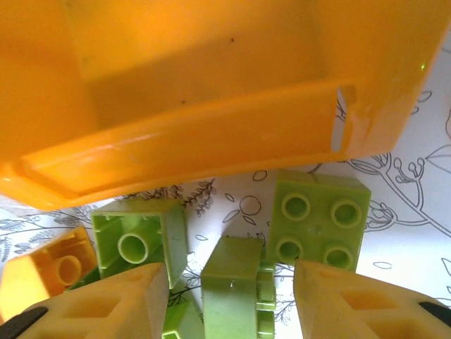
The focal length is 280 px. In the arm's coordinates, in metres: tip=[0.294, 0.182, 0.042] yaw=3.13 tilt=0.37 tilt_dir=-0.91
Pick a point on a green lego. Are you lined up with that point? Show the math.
Green lego: pixel (320, 211)
Where the gripper would land: (234, 267)
Offset right in the image: about 0.029 m
Offset up in the image: about 0.020 m
Image right, in the arm's axes = (cos(yaw), sin(yaw)) = (cos(3.13), sin(3.13)) = (-1.000, 0.012)
Image up, in the arm's axes = (-sin(yaw), cos(yaw)) = (-0.012, -1.000)
Move = offset right * image right + offset up * image up = 0.029 * (-1.000, 0.012) + 0.020 * (-0.012, -1.000) = (-0.029, -0.020) m
Target = tip + move = (0.294, 0.182) + (-0.029, -0.020) = (0.265, 0.162) m
Length of the move = sqrt((-0.029)^2 + (-0.020)^2) = 0.035 m
Lined up (within 0.02 m)? 0.035 >= 0.02, so no
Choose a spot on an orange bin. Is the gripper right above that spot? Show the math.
Orange bin: pixel (129, 95)
Where the gripper would land: (234, 267)
Offset right in the image: about -0.049 m
Offset up in the image: about 0.063 m
Image right, in the arm's axes = (cos(yaw), sin(yaw)) = (cos(3.13), sin(3.13)) = (-1.000, 0.012)
Image up, in the arm's axes = (-sin(yaw), cos(yaw)) = (-0.012, -1.000)
Move = offset right * image right + offset up * image up = -0.049 * (-1.000, 0.012) + 0.063 * (-0.012, -1.000) = (0.048, -0.064) m
Target = tip + move = (0.294, 0.182) + (0.048, -0.064) = (0.342, 0.118) m
Length of the move = sqrt(0.048^2 + (-0.064)^2) = 0.080 m
Lined up (within 0.02 m)? 0.080 >= 0.02, so no
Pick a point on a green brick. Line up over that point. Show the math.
Green brick: pixel (137, 232)
Where the gripper would land: (234, 267)
Offset right in the image: about -0.039 m
Offset up in the image: about 0.010 m
Image right, in the arm's axes = (cos(yaw), sin(yaw)) = (cos(3.13), sin(3.13)) = (-1.000, 0.012)
Image up, in the arm's axes = (-sin(yaw), cos(yaw)) = (-0.012, -1.000)
Move = offset right * image right + offset up * image up = -0.039 * (-1.000, 0.012) + 0.010 * (-0.012, -1.000) = (0.039, -0.010) m
Target = tip + move = (0.294, 0.182) + (0.039, -0.010) = (0.333, 0.172) m
Length of the move = sqrt(0.039^2 + (-0.010)^2) = 0.040 m
Lined up before the move (within 0.02 m)? 0.040 >= 0.02, so no
